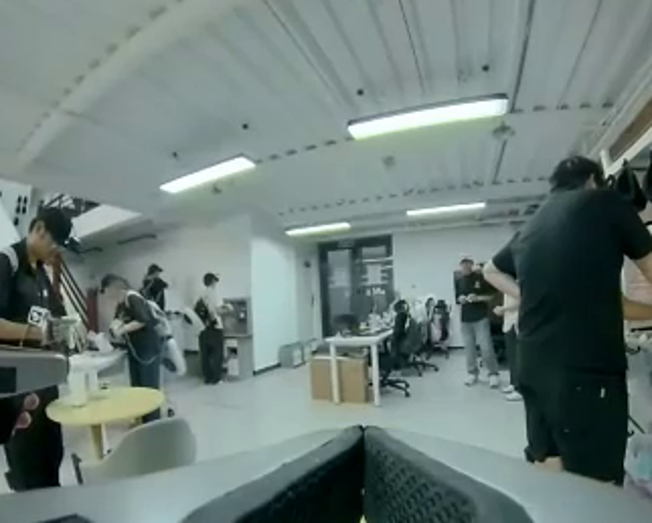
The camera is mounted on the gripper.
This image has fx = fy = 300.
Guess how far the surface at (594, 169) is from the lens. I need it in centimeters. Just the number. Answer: 93.6
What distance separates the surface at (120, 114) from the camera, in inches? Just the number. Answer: 92.4
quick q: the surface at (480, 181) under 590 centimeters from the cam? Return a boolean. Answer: true
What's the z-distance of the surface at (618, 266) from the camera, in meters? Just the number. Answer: 0.720
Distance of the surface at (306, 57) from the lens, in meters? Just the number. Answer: 1.954
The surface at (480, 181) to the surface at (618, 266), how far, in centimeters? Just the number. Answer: 384.8
